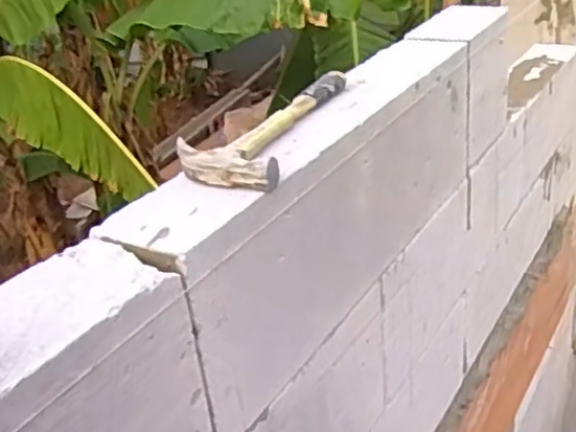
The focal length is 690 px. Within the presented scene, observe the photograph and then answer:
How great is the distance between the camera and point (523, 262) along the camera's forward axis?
149.7 centimetres

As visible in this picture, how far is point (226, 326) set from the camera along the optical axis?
56.7 cm

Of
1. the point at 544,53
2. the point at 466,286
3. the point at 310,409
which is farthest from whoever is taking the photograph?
the point at 544,53

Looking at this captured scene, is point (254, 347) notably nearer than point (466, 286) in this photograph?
Yes

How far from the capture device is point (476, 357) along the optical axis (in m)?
1.282

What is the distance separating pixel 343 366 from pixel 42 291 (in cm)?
37.8

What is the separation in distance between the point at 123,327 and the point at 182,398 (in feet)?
0.323

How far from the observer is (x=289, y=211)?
2.051ft

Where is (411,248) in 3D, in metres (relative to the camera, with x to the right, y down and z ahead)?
(0.160, 0.042, 0.893)

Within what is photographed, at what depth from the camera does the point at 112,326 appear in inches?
18.03

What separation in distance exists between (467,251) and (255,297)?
23.21 inches

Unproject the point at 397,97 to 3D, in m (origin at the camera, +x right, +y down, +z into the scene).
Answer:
(0.125, -0.135, 0.782)

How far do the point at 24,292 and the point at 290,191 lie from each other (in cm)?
23.8

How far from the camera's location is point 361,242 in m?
0.761

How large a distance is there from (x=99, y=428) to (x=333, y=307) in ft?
1.069

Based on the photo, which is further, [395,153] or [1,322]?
[395,153]

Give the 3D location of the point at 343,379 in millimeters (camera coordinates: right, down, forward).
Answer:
(62, 180, 770)

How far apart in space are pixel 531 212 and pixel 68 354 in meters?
1.224

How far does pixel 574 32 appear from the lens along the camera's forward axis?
1.631 meters

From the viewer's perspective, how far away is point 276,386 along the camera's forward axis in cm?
66.0

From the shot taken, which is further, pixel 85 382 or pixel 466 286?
pixel 466 286

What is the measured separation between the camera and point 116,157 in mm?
2876

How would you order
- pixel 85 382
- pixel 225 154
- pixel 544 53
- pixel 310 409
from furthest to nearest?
pixel 544 53
pixel 310 409
pixel 225 154
pixel 85 382
